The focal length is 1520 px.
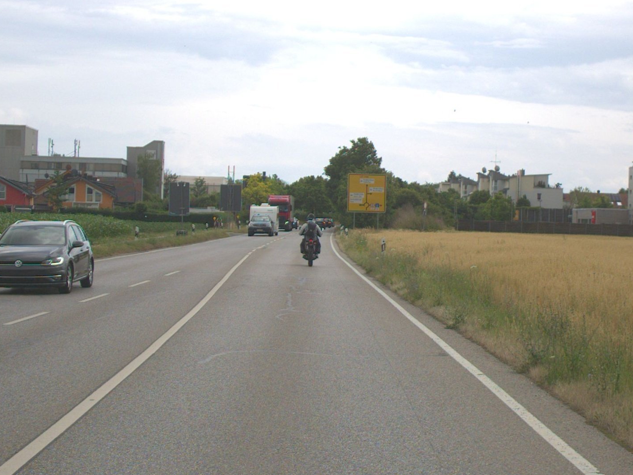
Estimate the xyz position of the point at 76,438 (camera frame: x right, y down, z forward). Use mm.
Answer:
(-1694, 1408, 10739)

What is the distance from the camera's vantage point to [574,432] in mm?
11668

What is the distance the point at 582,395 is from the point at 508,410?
2.67 ft

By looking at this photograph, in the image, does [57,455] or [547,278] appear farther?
[547,278]

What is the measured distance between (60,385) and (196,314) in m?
11.3

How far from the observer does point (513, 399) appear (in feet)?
45.3

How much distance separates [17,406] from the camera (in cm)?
1247

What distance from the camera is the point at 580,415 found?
41.6ft

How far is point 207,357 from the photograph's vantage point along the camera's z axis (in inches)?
688

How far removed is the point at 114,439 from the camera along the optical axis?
10.7 m

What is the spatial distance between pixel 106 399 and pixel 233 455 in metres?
3.14

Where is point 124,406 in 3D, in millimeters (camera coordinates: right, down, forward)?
(-1605, 1395, 12698)

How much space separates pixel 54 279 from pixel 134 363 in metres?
14.8

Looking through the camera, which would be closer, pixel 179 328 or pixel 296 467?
pixel 296 467

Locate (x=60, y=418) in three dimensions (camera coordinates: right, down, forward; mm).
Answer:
(-1983, 1383, 11759)

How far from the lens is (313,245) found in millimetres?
50775

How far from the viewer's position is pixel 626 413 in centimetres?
1219

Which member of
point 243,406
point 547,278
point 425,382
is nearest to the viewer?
point 243,406

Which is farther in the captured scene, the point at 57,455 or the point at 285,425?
the point at 285,425

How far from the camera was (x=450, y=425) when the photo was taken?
39.2ft

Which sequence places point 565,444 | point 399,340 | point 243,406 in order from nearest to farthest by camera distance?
1. point 565,444
2. point 243,406
3. point 399,340

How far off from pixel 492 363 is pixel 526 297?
26.8 ft

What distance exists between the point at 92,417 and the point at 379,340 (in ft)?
30.4
